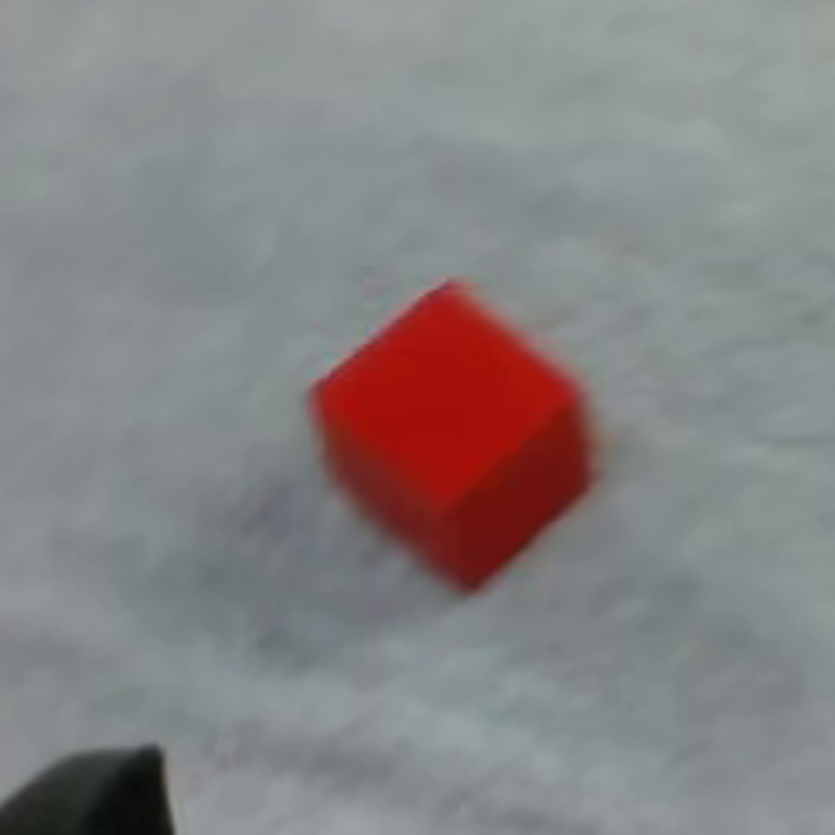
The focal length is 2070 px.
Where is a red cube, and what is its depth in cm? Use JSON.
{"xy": [451, 424], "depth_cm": 40.2}
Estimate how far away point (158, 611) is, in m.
0.422
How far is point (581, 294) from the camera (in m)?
0.464
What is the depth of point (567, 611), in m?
0.421
